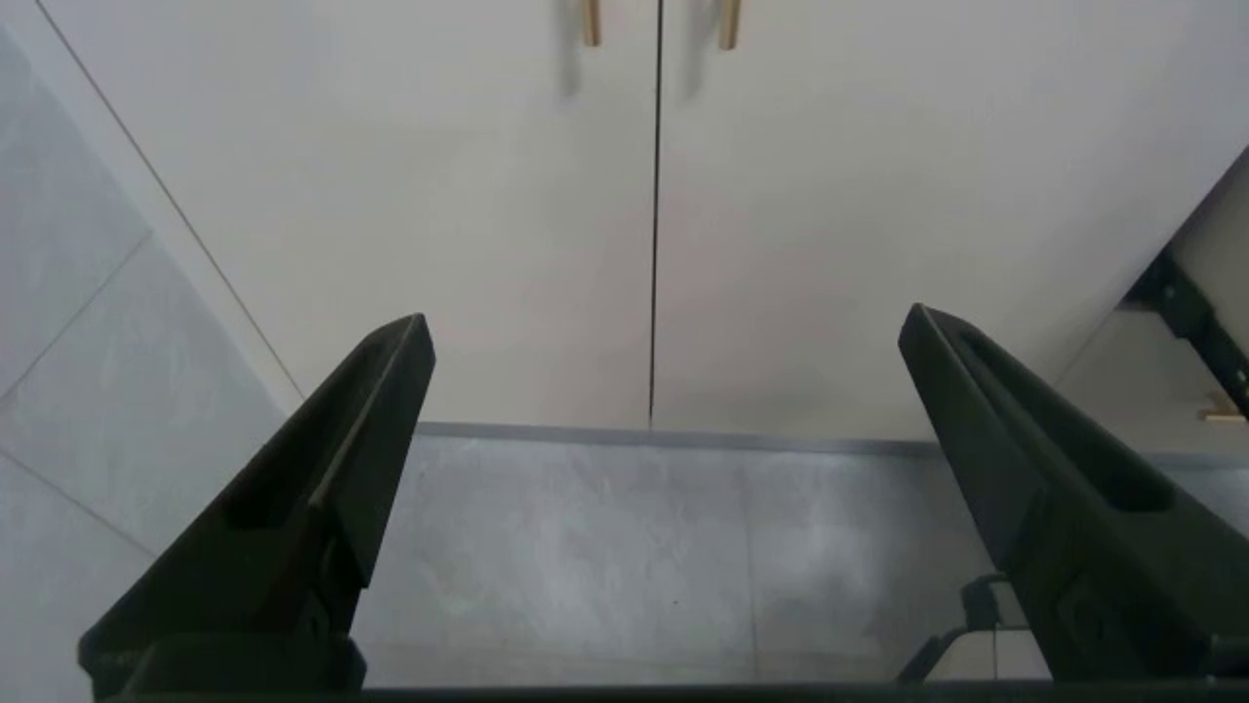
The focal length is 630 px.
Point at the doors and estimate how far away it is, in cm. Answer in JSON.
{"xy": [820, 215], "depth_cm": 51.1}
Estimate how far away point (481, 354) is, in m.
0.666
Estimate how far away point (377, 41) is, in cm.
41.5
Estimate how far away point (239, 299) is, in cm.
61.6
